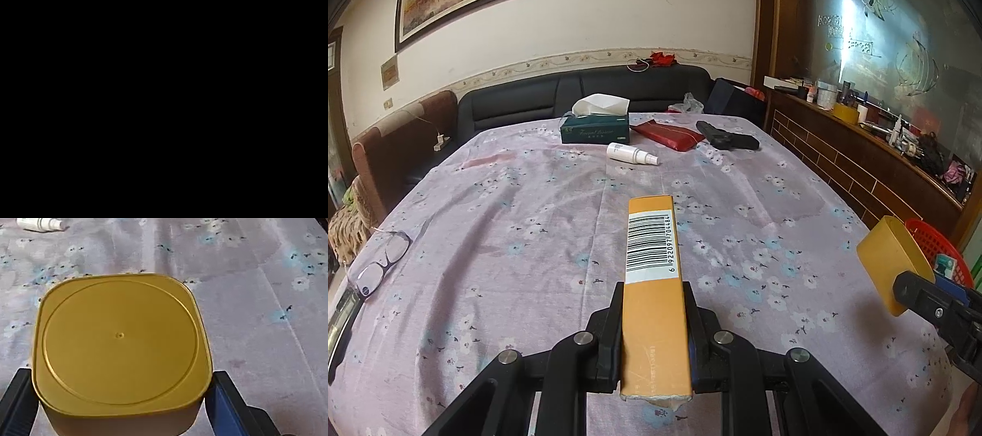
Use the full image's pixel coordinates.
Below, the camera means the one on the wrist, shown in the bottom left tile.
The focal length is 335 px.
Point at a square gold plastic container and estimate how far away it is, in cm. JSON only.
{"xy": [121, 343], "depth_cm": 11.9}
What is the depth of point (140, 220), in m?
0.457
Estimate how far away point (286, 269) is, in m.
0.300
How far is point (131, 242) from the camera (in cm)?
41.4
